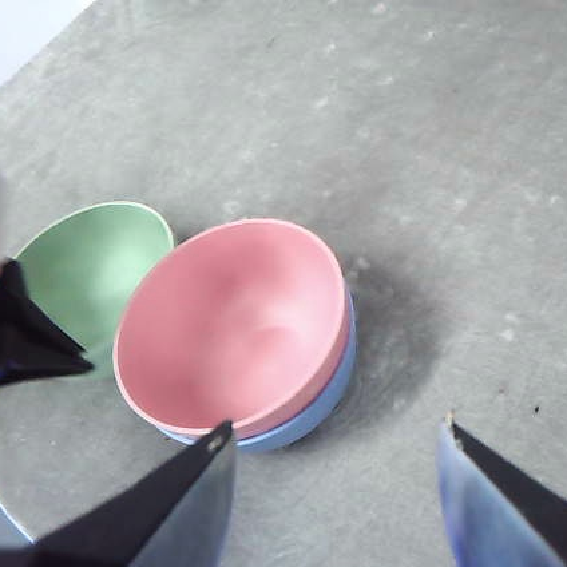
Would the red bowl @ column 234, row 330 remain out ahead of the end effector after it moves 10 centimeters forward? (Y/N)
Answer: Y
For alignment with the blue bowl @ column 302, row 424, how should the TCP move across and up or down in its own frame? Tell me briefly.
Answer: Move the gripper 2.0 centimeters left and 11.6 centimeters down.
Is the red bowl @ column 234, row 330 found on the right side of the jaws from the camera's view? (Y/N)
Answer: N
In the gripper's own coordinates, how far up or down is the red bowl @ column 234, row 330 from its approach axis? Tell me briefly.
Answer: Go 9.3 centimeters down.
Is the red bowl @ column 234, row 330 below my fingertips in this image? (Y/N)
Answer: N.
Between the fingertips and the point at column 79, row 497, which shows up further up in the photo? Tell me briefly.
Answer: In the photo, the fingertips appear further up.
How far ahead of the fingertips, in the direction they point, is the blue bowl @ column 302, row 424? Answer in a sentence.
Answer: Ignoring sideways offset, the blue bowl @ column 302, row 424 is ahead of the fingertips along the gripper's axis by 19.6 centimeters.
